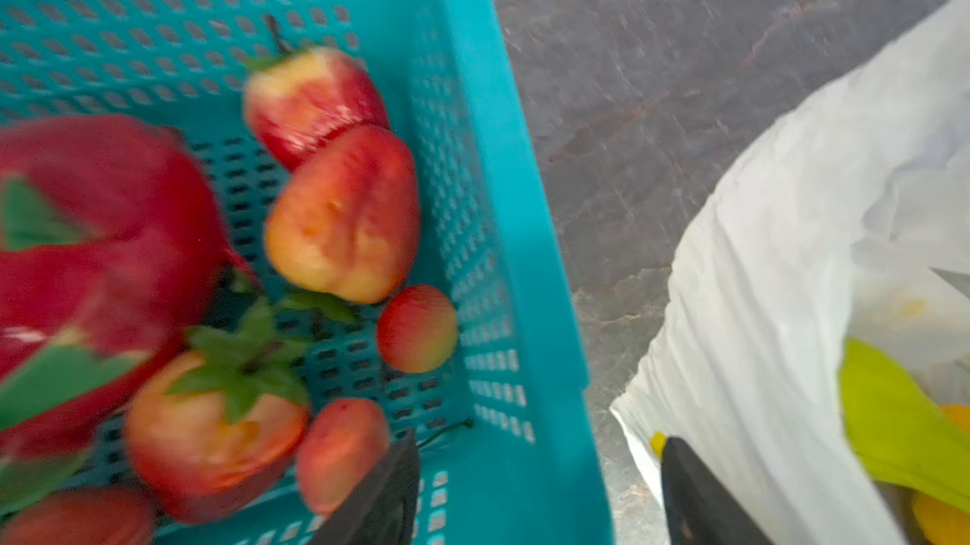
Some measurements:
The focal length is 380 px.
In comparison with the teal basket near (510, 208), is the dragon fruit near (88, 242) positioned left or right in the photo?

Left.

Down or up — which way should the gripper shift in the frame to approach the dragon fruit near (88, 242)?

Up.

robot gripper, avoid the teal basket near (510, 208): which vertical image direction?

Down.

